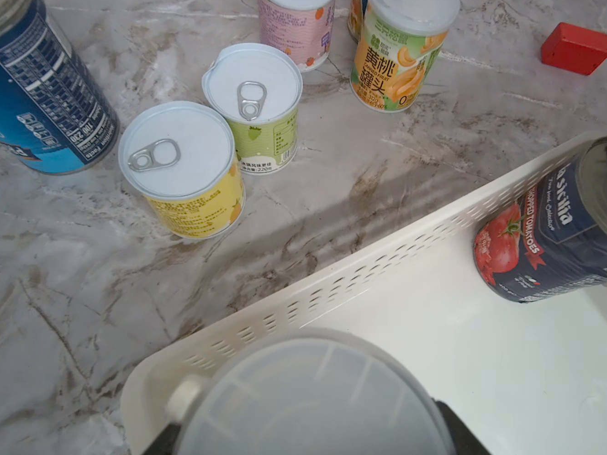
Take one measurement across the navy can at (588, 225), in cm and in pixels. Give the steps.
True span ≈ 7.1 cm
Edges: (568, 160), (606, 281)
Apparent span = √((606 - 568)² + (281 - 160)²) = 127 px
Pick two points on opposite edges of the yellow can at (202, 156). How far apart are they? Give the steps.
True span ≈ 7.0 cm
Edges: (148, 200), (232, 132)
Apparent span = √((232 - 148)² + (200 - 132)²) = 108 px
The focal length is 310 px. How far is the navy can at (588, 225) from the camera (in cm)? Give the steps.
Distance = focal length · true span / apparent span = 310 · 7.1 / 127 = 17.3 cm
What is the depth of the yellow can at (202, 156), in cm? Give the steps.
Distance = focal length · true span / apparent span = 310 · 7.0 / 108 = 20.1 cm
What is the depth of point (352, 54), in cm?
33.9
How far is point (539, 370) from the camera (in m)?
0.238
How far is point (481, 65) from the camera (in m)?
0.354
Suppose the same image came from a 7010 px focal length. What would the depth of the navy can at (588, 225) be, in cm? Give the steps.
Distance = focal length · true span / apparent span = 7010 · 7.1 / 127 = 391.9 cm
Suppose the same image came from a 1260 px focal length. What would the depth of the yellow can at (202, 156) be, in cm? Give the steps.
Distance = focal length · true span / apparent span = 1260 · 7.0 / 108 = 81.7 cm
